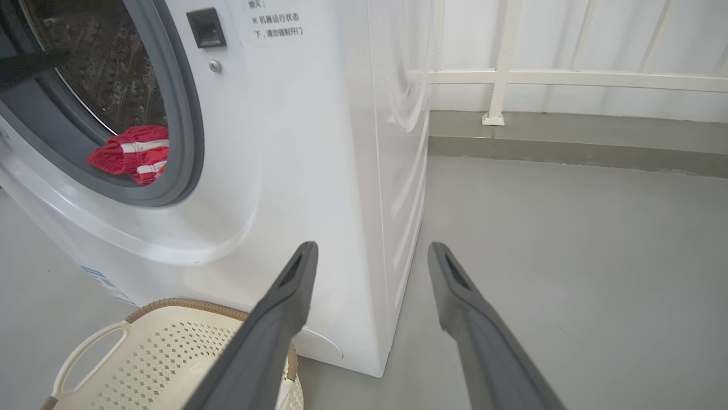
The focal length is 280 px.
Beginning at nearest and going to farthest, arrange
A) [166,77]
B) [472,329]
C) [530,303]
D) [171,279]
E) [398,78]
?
1. [472,329]
2. [166,77]
3. [398,78]
4. [171,279]
5. [530,303]

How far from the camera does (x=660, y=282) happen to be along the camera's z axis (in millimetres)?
468

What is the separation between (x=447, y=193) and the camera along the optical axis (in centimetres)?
71.9

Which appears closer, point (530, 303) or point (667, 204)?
point (530, 303)

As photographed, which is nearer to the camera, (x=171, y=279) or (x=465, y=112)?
(x=171, y=279)

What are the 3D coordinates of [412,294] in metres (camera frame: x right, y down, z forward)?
(0.095, 0.165, 0.507)

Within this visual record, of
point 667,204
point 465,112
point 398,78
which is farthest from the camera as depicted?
point 465,112

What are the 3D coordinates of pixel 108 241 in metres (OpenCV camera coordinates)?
(-0.350, 0.052, 0.373)

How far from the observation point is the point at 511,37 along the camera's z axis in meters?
0.73

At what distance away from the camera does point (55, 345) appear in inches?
19.66

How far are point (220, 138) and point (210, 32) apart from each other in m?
0.08

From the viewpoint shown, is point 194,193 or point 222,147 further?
point 194,193

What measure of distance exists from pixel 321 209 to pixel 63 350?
0.66m

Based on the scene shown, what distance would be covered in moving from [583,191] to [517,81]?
353 mm

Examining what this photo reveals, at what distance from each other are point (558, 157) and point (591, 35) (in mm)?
332

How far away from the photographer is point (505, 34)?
2.385 feet

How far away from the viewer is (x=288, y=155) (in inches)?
7.37

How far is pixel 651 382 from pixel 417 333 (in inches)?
12.96

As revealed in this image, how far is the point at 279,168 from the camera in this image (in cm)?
19.7

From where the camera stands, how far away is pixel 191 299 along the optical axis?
401mm

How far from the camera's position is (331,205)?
205mm

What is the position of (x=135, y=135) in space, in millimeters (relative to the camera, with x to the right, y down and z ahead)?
(-296, -90, 354)

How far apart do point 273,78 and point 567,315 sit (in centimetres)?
55.1
